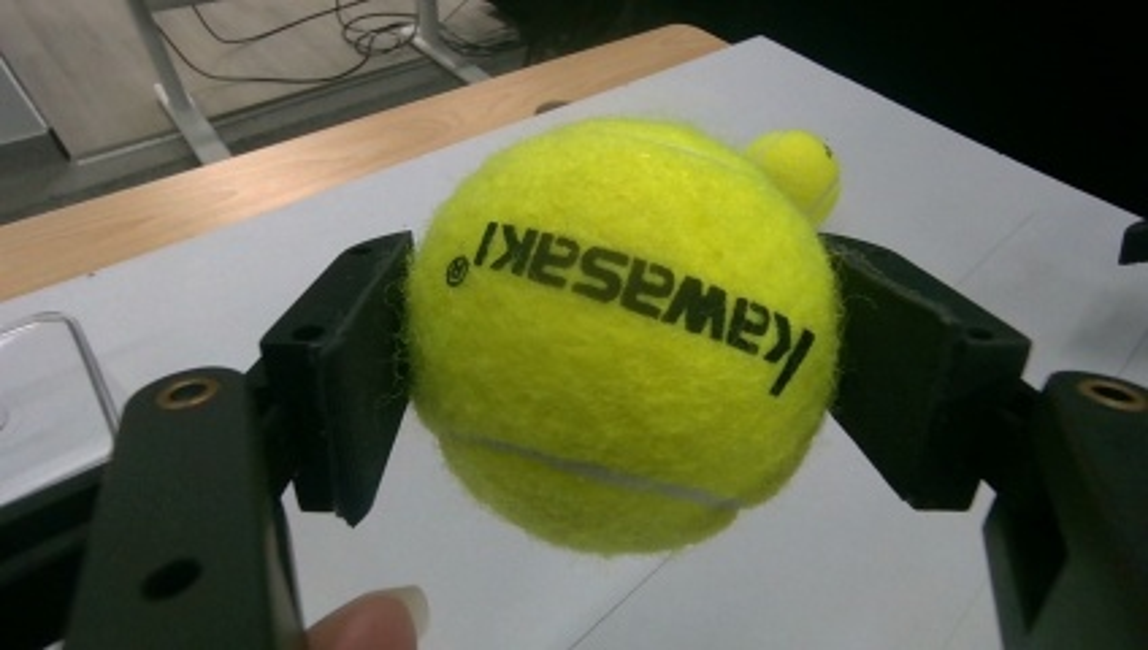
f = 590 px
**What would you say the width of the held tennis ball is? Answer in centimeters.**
About 6.6 centimeters

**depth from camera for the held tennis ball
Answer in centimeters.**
About 7.7 centimeters

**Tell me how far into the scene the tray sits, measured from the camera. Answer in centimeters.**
About 25.9 centimeters

